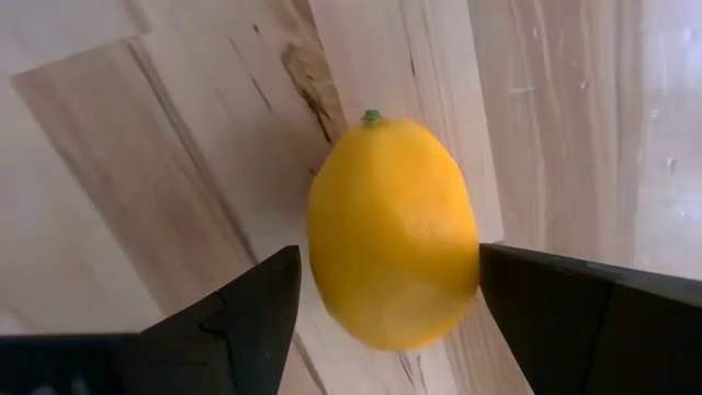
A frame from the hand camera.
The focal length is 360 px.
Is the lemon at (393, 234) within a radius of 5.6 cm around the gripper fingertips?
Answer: yes
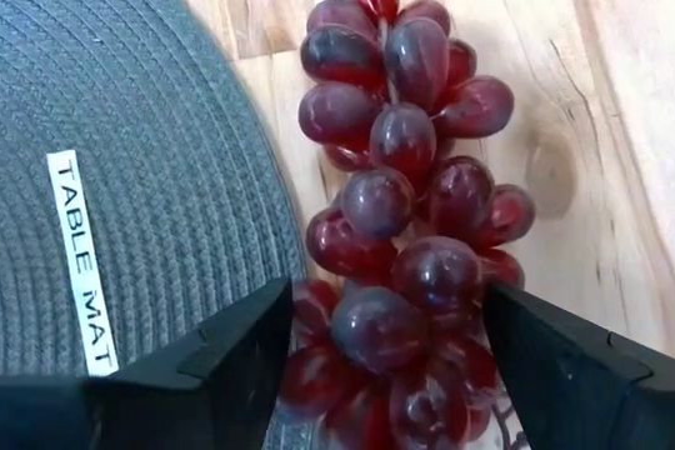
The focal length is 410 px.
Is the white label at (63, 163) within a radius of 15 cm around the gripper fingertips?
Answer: yes
